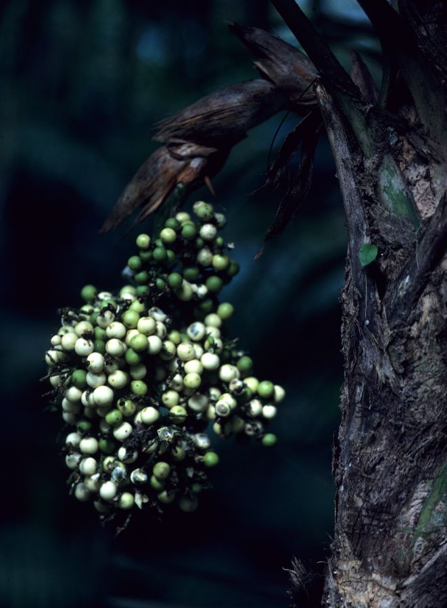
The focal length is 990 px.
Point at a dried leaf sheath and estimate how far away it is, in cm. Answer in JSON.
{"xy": [196, 144], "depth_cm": 88.6}
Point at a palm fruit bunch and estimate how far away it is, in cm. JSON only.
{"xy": [156, 374], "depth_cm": 84.9}
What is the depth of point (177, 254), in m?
0.87
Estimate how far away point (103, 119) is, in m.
1.15
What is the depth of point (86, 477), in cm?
83.8
